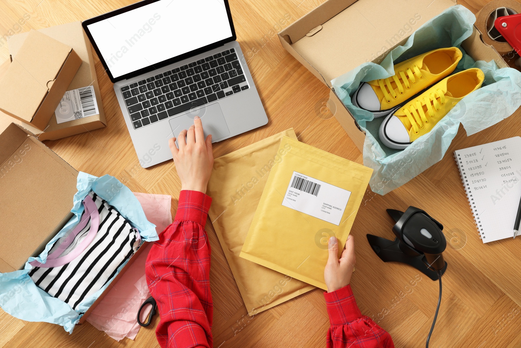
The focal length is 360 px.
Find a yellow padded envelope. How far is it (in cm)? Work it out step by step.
Position in the image: (239, 215)
Endpoints: (239, 149), (259, 310)
Apparent size = sqrt((259 - 239)**2 + (310 - 149)**2) = 162 px
Real size ~ 36.4 cm
Depth = focal length * real size / apparent size = 360 * 36.4 / 162 = 80.9 cm
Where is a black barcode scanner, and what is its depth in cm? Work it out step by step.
Position in the image: (414, 242)
Endpoints: (367, 234), (446, 263)
Apparent size = sqrt((446 - 367)**2 + (263 - 234)**2) = 84 px
Real size ~ 16.8 cm
Depth = focal length * real size / apparent size = 360 * 16.8 / 84 = 72.0 cm
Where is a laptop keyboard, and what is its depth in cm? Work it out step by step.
Position in the image: (184, 88)
Endpoints: (127, 108), (242, 68)
Apparent size = sqrt((242 - 127)**2 + (108 - 68)**2) = 122 px
Real size ~ 27.3 cm
Depth = focal length * real size / apparent size = 360 * 27.3 / 122 = 80.6 cm
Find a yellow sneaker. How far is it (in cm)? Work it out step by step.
Position in the image: (406, 81)
Endpoints: (358, 106), (460, 51)
Apparent size = sqrt((460 - 358)**2 + (106 - 51)**2) = 116 px
Real size ~ 26.1 cm
Depth = focal length * real size / apparent size = 360 * 26.1 / 116 = 81.0 cm
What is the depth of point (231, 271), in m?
0.805
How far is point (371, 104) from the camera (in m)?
0.815
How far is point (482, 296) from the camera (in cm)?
79.8
